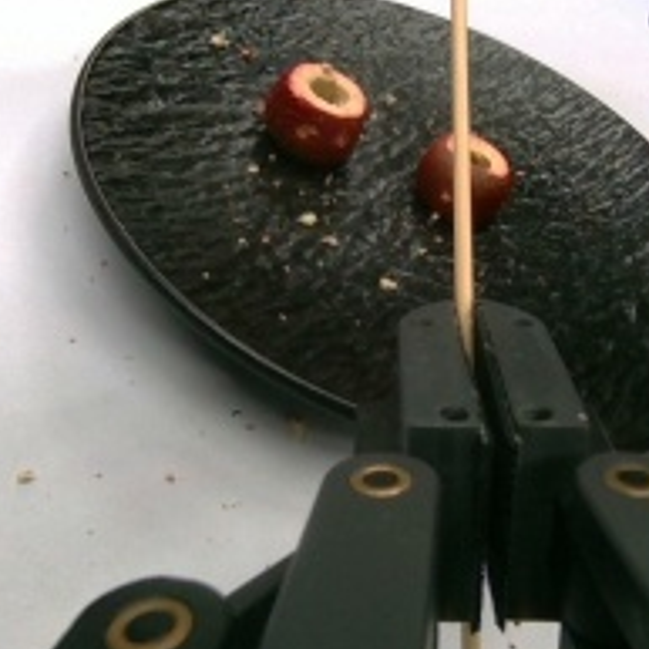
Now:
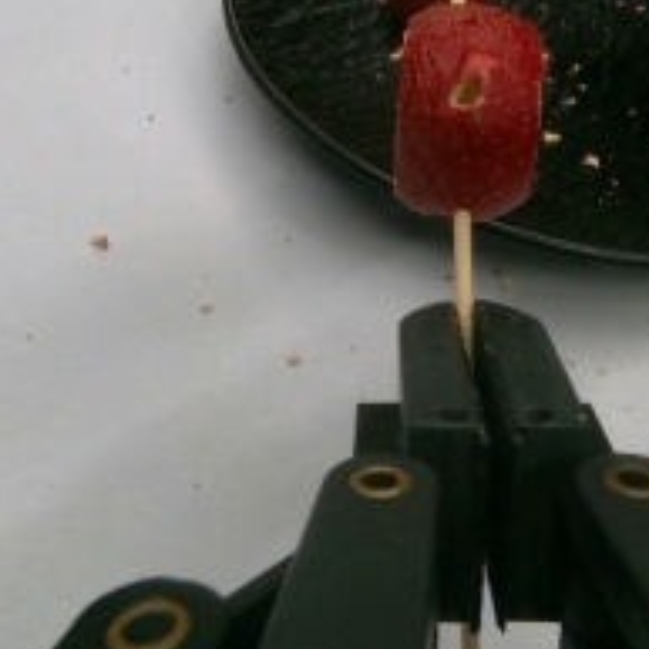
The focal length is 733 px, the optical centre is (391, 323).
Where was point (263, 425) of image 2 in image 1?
out of view
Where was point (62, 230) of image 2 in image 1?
out of view
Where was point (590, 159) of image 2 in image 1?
hidden
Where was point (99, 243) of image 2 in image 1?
out of view
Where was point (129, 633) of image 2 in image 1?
on the gripper
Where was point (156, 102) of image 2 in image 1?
out of view
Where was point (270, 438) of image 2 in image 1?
out of view
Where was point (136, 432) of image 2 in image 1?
out of view
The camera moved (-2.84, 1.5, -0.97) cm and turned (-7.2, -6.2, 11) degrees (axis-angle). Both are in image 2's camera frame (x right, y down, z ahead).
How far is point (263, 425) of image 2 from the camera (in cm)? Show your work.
Same point in image 1: out of view, so can't triangulate
Estimated depth ≈ 15.0 cm
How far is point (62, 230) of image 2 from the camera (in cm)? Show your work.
Same point in image 1: out of view, so can't triangulate
Estimated depth ≈ 17.4 cm
